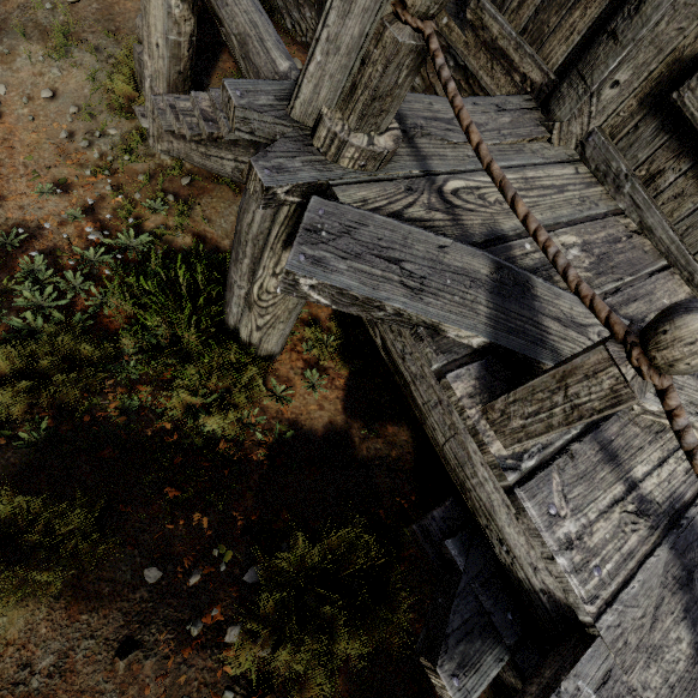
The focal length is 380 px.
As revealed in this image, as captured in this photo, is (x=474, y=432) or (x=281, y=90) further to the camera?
(x=281, y=90)

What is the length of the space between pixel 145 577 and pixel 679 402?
2.87m

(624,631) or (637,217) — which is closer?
(624,631)

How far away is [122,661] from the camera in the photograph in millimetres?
2152

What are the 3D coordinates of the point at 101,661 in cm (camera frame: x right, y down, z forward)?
(-132, 166, 212)

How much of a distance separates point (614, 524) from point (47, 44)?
6484mm

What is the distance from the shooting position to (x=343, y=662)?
8.14 ft

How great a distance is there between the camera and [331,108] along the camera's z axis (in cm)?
183

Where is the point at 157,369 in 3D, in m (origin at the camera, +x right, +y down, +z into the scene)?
(-1.63, 0.17, 3.32)

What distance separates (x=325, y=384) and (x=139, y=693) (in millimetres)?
2533

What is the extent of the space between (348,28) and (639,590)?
99.6 inches

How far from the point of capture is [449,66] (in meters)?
3.54

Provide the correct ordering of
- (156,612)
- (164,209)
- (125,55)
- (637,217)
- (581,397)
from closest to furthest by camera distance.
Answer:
(581,397), (156,612), (637,217), (164,209), (125,55)

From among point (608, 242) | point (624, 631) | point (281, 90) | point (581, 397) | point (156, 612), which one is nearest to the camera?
point (581, 397)

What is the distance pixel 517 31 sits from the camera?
3.01m

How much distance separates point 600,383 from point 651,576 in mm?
964

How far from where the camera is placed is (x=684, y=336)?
3.32 feet

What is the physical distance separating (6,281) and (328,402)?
2.94 metres

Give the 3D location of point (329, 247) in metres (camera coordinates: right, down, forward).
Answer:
(-0.08, -0.43, 1.62)

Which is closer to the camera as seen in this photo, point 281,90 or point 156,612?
point 281,90

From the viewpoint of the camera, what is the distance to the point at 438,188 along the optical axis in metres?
2.10

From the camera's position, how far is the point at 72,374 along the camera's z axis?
121 inches

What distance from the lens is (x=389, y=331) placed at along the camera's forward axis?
1.76 m
